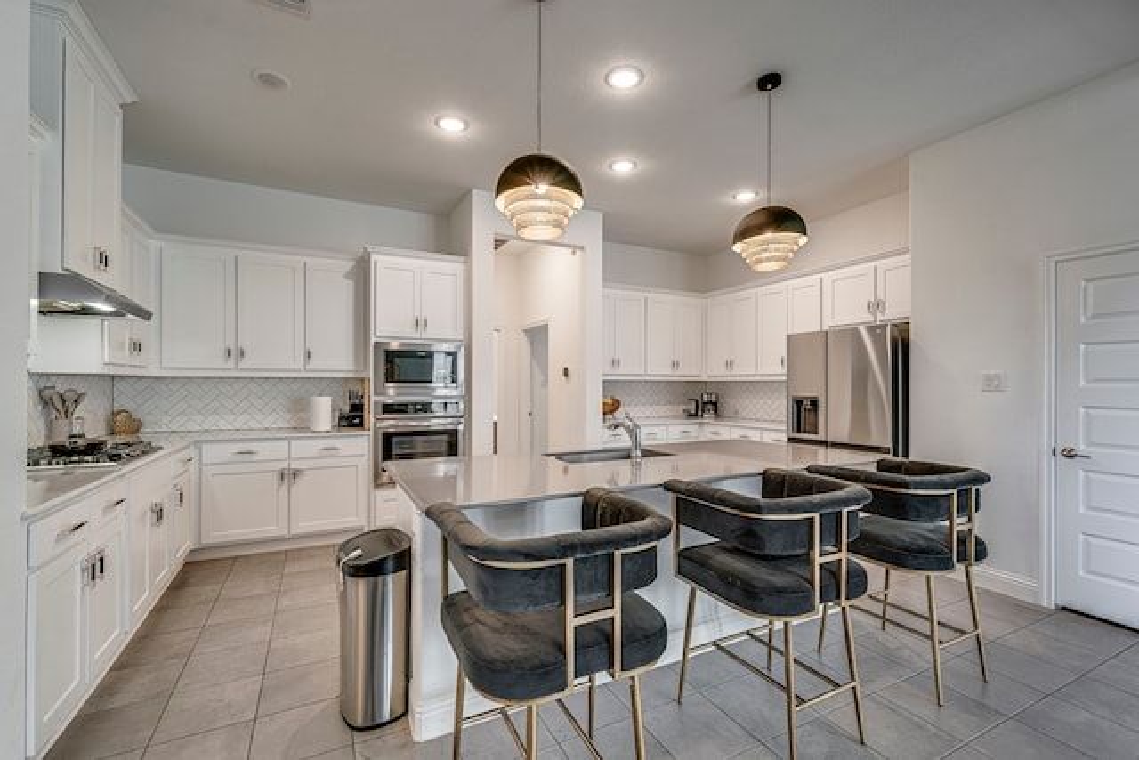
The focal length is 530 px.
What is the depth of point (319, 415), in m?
4.180
